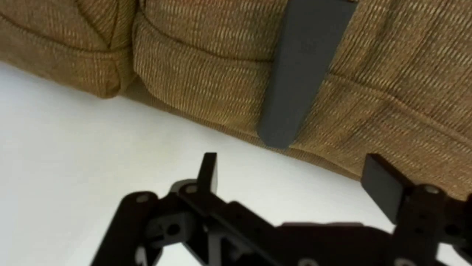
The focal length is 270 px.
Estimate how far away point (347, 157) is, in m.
0.31
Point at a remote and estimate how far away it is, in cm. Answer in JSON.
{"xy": [302, 70], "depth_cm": 22.9}
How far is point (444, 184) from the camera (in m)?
0.29
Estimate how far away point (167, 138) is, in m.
0.40
